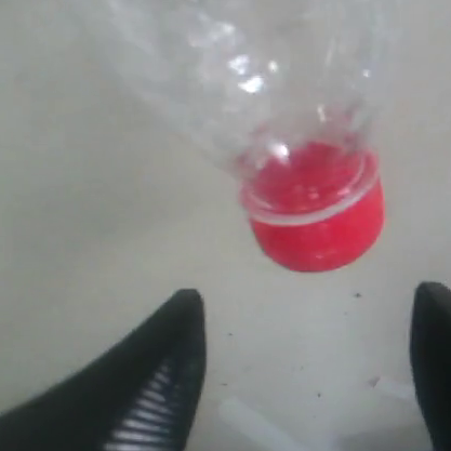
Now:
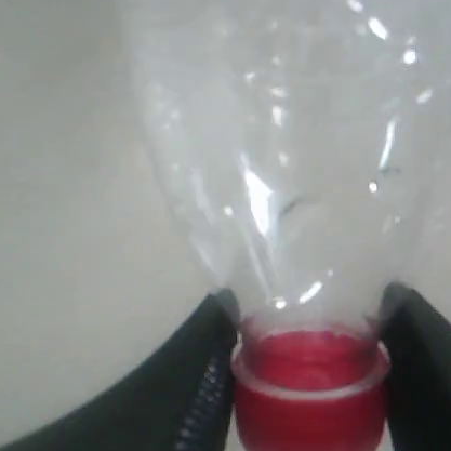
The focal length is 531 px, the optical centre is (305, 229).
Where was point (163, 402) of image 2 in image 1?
on the gripper
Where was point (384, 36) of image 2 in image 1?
out of view
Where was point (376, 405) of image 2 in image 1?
on the gripper
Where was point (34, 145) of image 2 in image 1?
out of view
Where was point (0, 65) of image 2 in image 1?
out of view
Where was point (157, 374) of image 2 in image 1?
on the gripper
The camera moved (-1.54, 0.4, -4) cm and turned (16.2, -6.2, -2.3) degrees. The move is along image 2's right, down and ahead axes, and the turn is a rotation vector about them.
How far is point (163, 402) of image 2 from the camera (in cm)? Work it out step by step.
Same point in image 1: it moves with the camera, so can't triangulate
Depth ≈ 7.5 cm
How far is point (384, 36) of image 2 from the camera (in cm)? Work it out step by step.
Same point in image 1: out of view, so can't triangulate
Depth ≈ 16.1 cm
